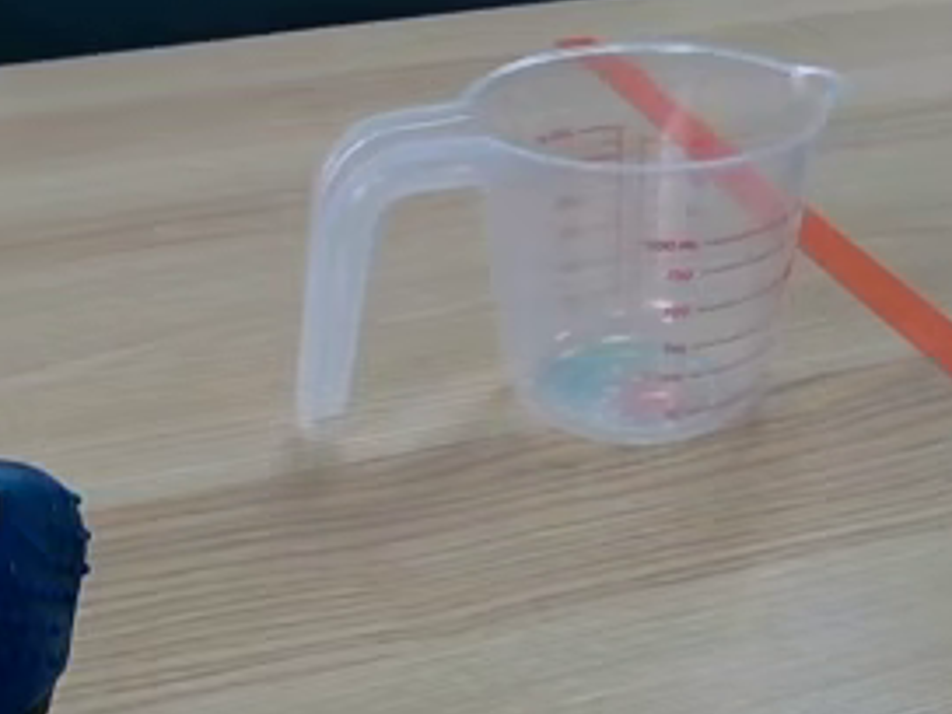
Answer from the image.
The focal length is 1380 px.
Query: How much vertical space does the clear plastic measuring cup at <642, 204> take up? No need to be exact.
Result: 87 mm
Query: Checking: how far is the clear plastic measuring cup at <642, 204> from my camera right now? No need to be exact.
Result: 314 mm
